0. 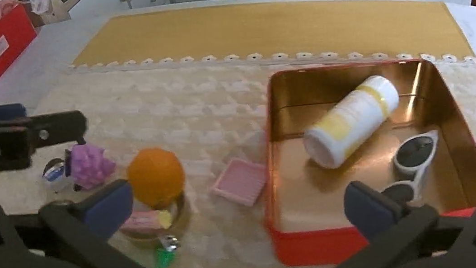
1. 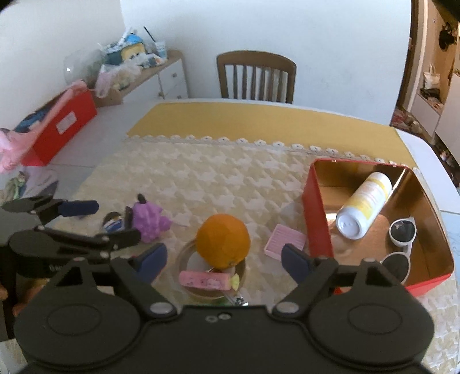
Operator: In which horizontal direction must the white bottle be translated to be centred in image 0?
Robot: left
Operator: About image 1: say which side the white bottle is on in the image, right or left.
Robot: right
